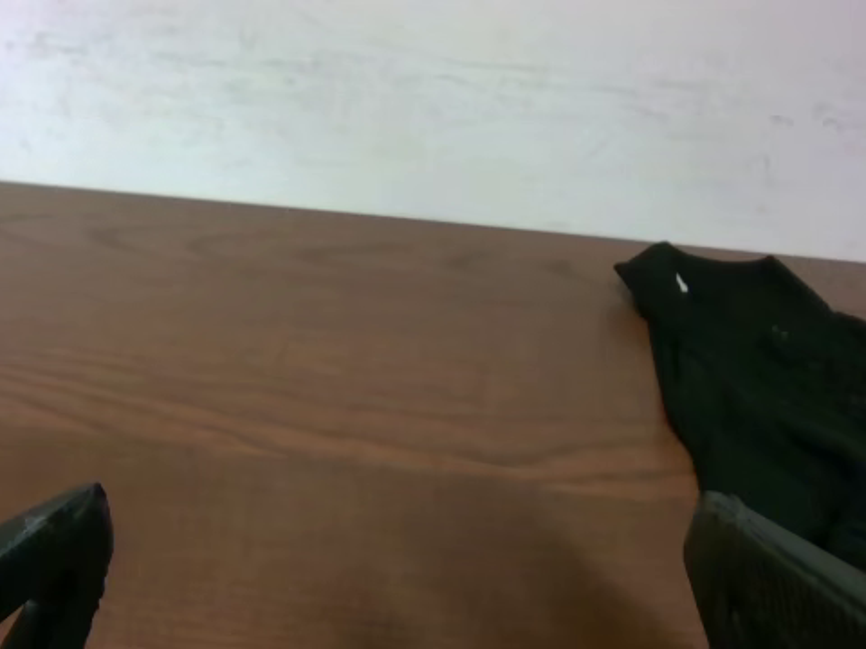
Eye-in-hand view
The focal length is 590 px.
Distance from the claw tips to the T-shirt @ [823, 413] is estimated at 36.0 cm.
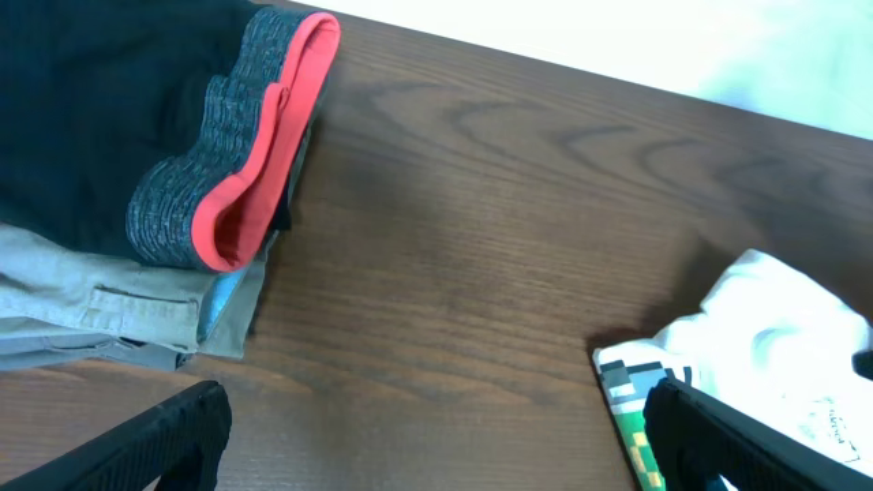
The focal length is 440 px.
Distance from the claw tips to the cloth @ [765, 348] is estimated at 35.9 cm.
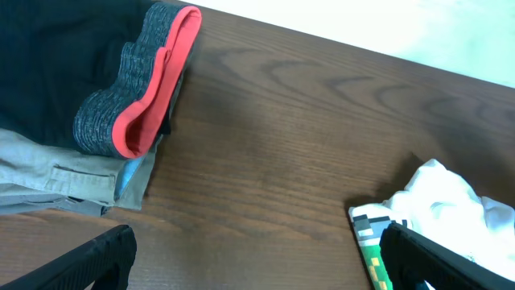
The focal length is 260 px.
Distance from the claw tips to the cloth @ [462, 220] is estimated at 36.3 cm.
